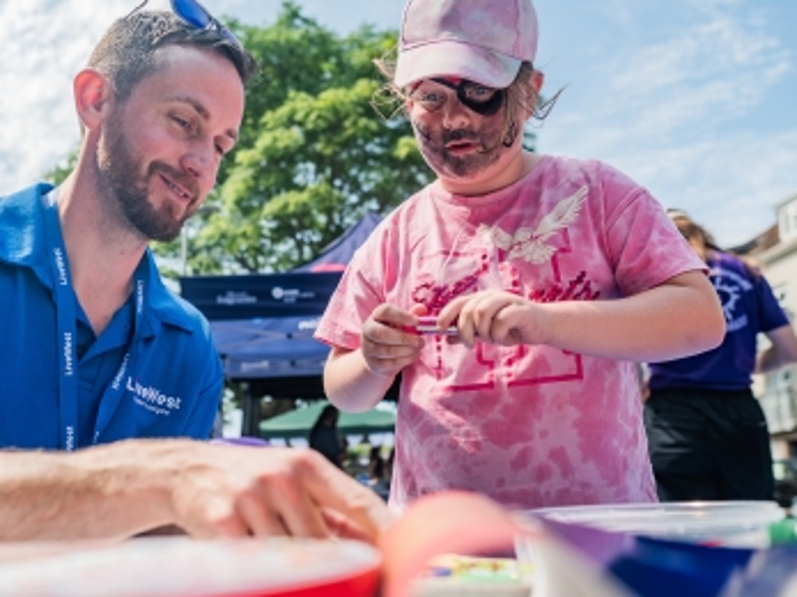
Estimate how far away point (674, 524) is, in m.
0.65
